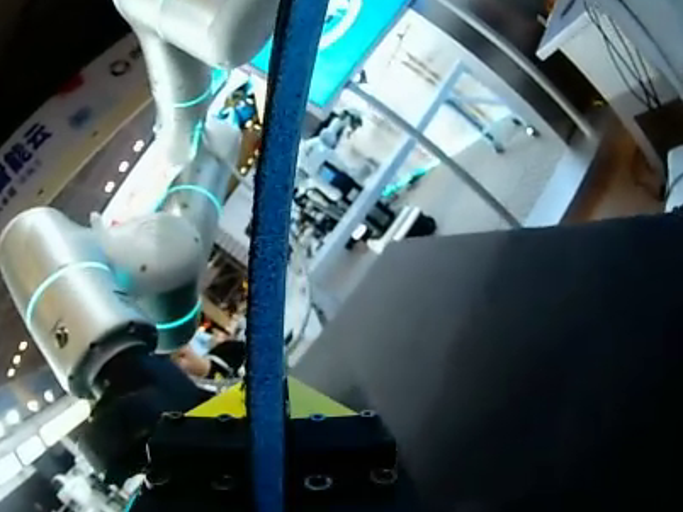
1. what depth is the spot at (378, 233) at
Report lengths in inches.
134.8 in.
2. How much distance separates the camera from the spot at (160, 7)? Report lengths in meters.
0.257 m.
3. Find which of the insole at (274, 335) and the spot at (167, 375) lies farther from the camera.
The spot at (167, 375).
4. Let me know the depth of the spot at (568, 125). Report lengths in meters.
1.626 m.
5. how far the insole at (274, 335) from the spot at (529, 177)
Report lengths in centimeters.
236.0 cm.
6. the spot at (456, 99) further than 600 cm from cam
No.
